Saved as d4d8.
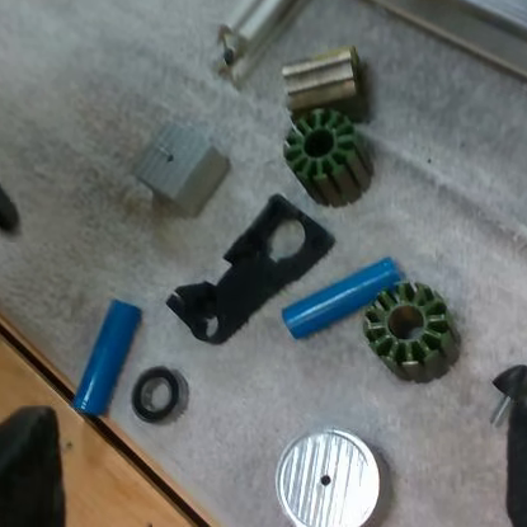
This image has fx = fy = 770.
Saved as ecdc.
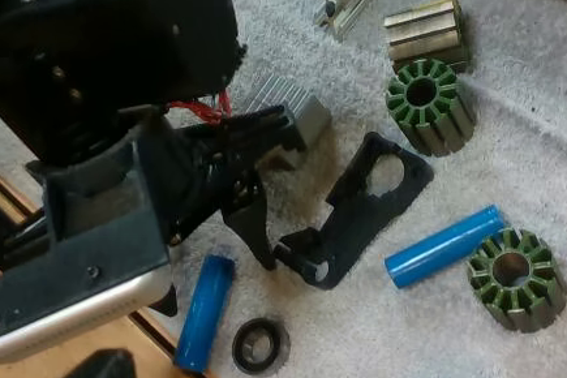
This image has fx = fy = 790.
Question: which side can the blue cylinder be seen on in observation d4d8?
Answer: Right

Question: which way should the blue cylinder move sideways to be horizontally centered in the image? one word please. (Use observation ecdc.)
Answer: Left

